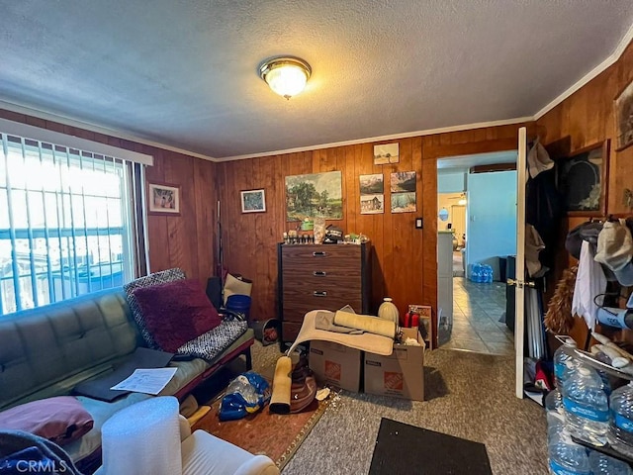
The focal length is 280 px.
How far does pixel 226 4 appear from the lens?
116 centimetres

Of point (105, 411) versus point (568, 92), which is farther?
point (568, 92)

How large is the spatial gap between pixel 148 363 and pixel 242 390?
2.27 feet

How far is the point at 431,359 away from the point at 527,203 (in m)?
1.68

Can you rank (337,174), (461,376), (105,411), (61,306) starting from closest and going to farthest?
1. (105,411)
2. (61,306)
3. (461,376)
4. (337,174)

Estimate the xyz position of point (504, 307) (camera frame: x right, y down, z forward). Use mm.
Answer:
(2949, 1091, 4379)

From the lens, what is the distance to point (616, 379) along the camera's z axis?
138 centimetres

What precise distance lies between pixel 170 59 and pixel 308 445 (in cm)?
239

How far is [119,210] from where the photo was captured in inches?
106

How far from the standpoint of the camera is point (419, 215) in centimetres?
302

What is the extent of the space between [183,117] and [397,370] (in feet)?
8.91

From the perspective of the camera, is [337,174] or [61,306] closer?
[61,306]

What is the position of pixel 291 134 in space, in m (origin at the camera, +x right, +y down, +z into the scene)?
(-0.26, -1.07, 2.90)

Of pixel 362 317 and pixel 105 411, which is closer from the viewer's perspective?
pixel 105 411

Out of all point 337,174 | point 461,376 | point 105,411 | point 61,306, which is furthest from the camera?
point 337,174

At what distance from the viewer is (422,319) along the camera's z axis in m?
2.96

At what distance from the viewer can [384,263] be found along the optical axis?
3.19 meters

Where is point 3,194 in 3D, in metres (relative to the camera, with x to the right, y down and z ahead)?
(-2.09, -0.29, 1.87)

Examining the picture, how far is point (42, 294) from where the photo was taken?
207cm

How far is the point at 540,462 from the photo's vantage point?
1567 millimetres

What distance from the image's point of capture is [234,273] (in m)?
3.88

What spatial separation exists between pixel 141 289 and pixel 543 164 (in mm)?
3303

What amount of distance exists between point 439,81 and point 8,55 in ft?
8.09
